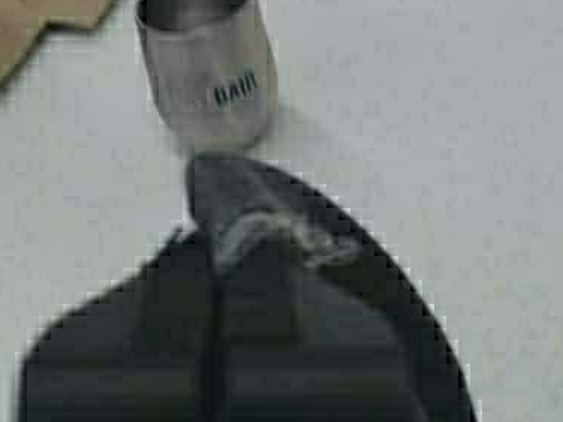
What's the depth to the surface at 186,17 (inches)?
=> 24
In this picture, how far from the camera is the surface at 147,165 (inches)?
=> 25
Please determine how far apart the surface at 324,57 and the surface at 431,198 are. Measure in inches.
=> 6
Is the gap between the camera and the surface at 521,171 smaller than 10 inches? Answer yes or no.
=> No.
Please report the distance between the lens and the surface at 538,139. Measure in inches.
=> 23
As seen in the photo, which lies farther from the camera: the surface at 324,57 or the surface at 431,198?
=> surface at 324,57
Any idea how far the surface at 186,17 is from the surface at 301,130 (inches)?
=> 4
